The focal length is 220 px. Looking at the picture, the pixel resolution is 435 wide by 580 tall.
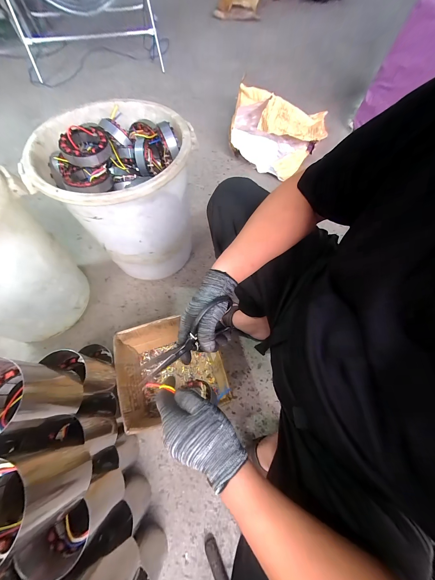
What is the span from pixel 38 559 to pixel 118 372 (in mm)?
351

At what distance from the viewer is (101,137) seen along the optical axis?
0.57 m

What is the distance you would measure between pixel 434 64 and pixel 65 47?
95.67 inches

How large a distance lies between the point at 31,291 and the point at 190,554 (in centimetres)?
82.6

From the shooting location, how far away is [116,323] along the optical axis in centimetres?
85.3

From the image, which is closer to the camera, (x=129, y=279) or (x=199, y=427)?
(x=199, y=427)

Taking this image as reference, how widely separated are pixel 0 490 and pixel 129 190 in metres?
0.57

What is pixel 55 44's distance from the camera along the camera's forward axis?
5.515ft

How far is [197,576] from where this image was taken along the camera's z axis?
564mm

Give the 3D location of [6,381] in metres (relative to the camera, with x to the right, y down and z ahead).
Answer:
(-0.367, 0.159, 0.384)

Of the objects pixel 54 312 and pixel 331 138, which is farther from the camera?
pixel 331 138

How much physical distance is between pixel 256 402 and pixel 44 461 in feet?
1.88

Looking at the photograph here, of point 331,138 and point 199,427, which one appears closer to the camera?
point 199,427

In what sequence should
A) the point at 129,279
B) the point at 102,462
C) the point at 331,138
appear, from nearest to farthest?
the point at 102,462
the point at 129,279
the point at 331,138

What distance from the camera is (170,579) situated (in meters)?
0.56

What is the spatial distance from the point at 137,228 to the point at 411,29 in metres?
1.48

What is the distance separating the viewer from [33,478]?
322 mm

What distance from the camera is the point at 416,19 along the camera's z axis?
0.95 metres

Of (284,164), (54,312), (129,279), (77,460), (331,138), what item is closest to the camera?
(77,460)

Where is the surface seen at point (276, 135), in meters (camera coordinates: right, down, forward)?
(0.336, -0.877, 1.251)

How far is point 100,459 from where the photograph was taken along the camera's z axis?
21.11 inches

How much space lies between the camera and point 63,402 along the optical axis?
0.44m

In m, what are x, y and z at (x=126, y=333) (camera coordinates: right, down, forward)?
(-0.286, 0.138, 0.690)
